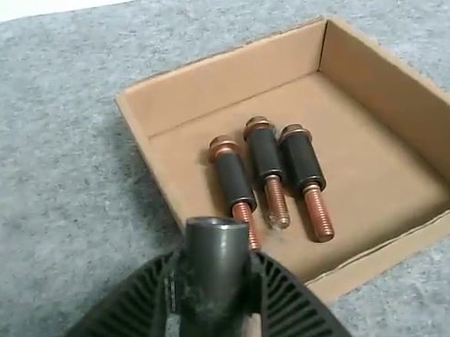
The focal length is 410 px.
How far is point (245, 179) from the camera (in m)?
0.222
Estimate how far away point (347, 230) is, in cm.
21.3
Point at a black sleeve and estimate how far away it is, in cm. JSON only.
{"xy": [211, 275], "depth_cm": 10.8}
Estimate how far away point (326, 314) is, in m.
0.096
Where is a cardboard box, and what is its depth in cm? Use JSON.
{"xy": [406, 113], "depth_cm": 24.4}
